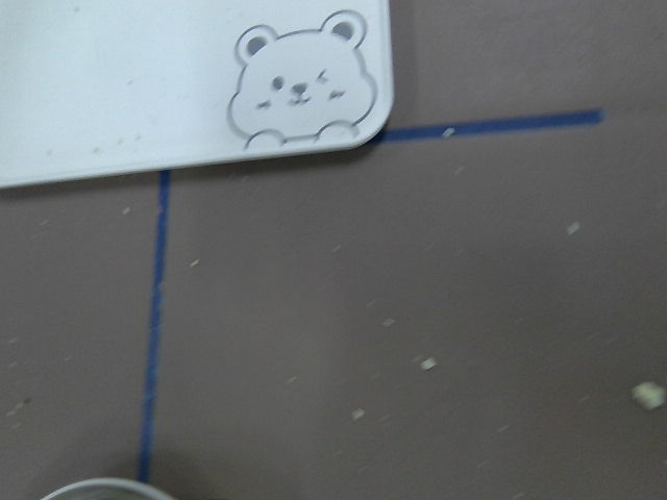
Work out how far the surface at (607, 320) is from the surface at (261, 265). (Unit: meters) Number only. 0.241
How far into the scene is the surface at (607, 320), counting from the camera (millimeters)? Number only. 315
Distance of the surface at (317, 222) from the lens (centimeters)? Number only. 35.8
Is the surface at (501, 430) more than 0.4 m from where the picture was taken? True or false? False.
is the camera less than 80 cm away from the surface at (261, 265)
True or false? True.
